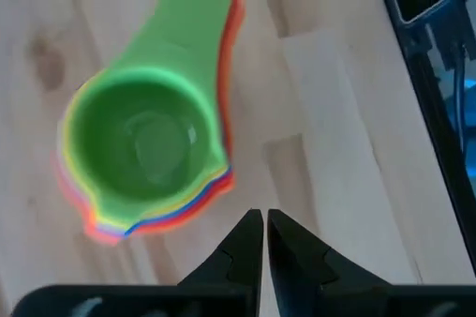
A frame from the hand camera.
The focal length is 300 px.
shift to point the fingers at the green cup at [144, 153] (millimeters; use signs: + is right and down): (-58, -12)
fingertip plane to the green cup (millimeters): 49
